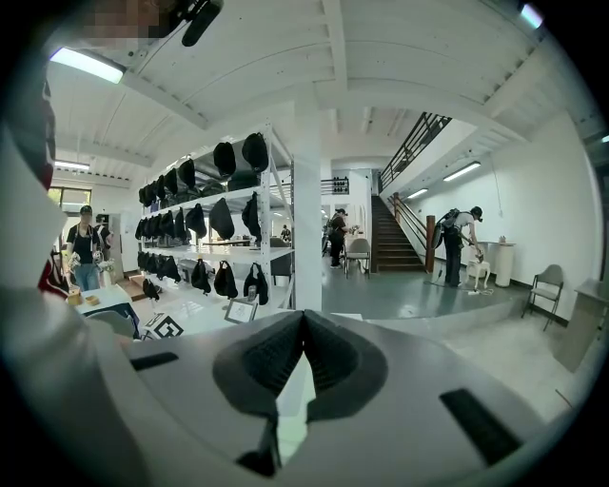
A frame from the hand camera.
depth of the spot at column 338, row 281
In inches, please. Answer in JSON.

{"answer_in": 101.9}

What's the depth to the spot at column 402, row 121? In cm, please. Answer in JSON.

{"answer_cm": 389.0}

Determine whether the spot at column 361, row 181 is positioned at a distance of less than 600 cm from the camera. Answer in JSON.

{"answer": true}

